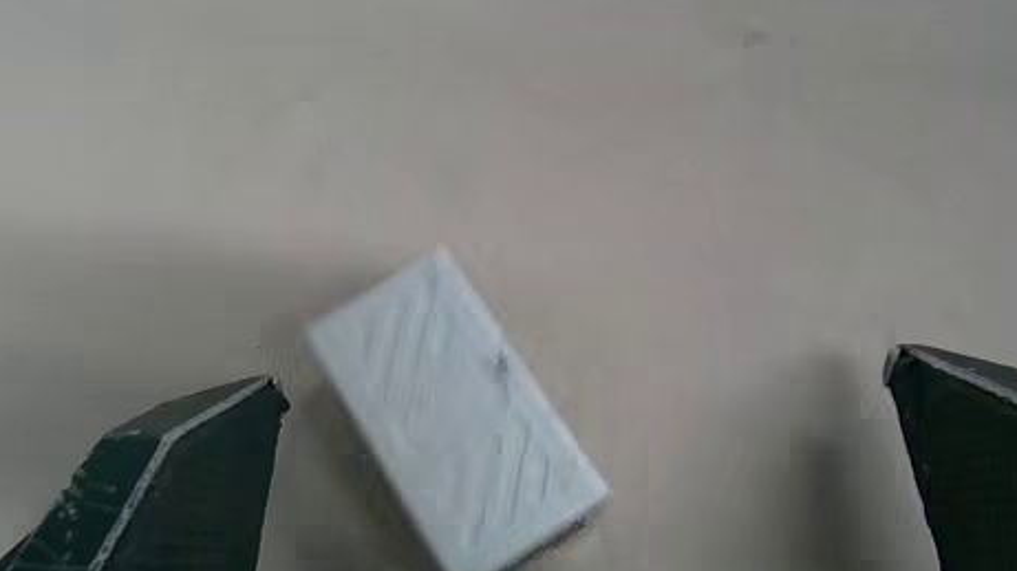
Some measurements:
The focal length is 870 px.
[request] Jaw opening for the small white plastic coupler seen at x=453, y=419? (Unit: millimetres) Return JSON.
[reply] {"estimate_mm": 19}
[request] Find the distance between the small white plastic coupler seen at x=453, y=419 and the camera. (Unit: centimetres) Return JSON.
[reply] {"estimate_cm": 9}
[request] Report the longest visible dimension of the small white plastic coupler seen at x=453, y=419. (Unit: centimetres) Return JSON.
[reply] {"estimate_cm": 3}
